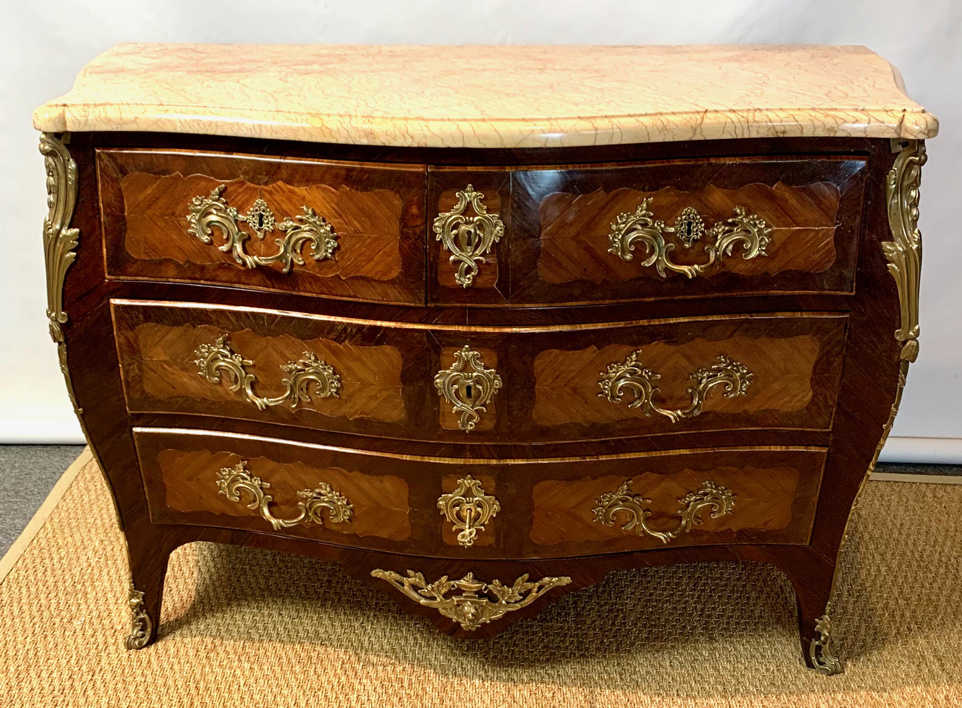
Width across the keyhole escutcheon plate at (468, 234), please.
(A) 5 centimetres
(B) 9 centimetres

B

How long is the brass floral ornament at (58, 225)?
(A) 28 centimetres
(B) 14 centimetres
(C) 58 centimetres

A

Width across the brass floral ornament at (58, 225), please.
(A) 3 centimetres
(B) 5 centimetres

B

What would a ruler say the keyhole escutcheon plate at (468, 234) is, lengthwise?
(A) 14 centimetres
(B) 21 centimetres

A

